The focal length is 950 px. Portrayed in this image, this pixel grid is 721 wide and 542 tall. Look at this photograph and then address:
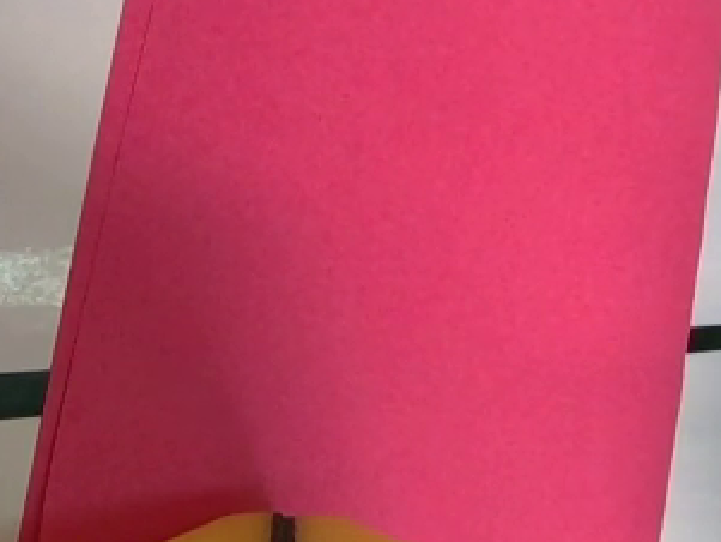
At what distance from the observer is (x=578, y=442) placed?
13.1cm

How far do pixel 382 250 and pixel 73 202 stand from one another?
37 millimetres

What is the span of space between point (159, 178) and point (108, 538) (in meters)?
0.033

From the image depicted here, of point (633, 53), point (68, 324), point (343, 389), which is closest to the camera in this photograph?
point (68, 324)

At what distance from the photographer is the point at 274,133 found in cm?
9.6

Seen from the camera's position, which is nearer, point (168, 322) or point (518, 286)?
point (168, 322)

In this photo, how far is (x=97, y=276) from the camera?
0.084m

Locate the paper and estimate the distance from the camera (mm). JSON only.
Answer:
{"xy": [394, 164], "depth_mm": 107}

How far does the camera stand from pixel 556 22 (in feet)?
0.410

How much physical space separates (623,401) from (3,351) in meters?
0.090

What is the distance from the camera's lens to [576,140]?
12.8 centimetres

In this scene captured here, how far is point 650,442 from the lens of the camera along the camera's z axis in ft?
0.470

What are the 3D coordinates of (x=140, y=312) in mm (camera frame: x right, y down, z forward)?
(-20, 4, 87)

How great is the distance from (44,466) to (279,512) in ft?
0.073

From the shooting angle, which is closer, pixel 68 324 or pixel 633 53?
pixel 68 324

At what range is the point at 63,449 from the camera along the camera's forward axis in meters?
0.083

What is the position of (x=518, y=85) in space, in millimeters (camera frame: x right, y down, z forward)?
(20, -23, 120)

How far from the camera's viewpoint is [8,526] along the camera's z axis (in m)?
0.080
